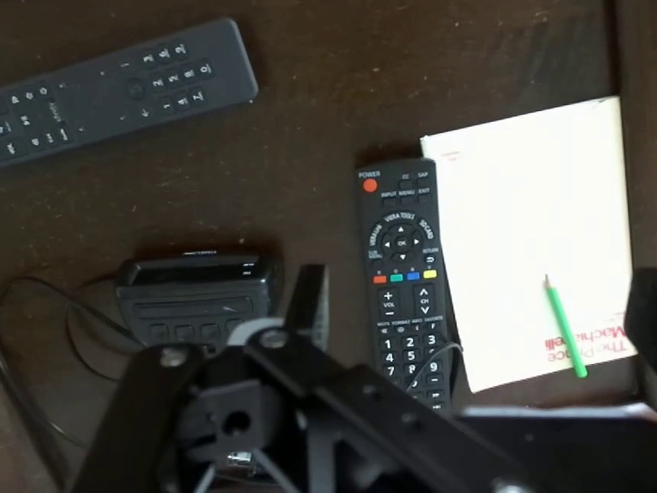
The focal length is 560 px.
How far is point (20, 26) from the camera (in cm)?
32.8
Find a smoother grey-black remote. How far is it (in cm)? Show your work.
Location: (109, 93)
Endpoints: (95, 58), (118, 136)
Size in pixels = sqrt((118 - 95)**2 + (136 - 58)**2) = 81 px
Real size ~ 4.5 cm
Distance = focal length * real size / size in pixels = 560 * 4.5 / 81 = 31.1 cm
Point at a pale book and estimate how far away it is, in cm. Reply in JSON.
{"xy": [533, 220], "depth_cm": 36.3}
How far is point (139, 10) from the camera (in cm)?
32.7
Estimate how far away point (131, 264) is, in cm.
35.2
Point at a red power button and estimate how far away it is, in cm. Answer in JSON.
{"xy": [371, 186], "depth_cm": 33.6}
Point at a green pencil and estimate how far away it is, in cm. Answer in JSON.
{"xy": [566, 329], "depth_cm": 38.0}
